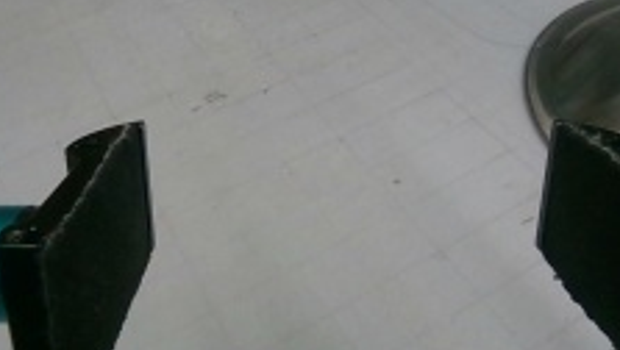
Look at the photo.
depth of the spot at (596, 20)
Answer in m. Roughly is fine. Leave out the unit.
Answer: 0.26
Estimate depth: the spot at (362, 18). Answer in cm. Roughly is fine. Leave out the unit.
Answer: 27
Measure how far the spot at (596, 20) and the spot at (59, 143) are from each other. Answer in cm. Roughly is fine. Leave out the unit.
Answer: 23
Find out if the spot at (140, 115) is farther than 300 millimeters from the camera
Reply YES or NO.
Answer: NO
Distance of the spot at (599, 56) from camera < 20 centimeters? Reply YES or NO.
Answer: NO
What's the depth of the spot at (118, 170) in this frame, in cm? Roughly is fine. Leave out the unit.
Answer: 9
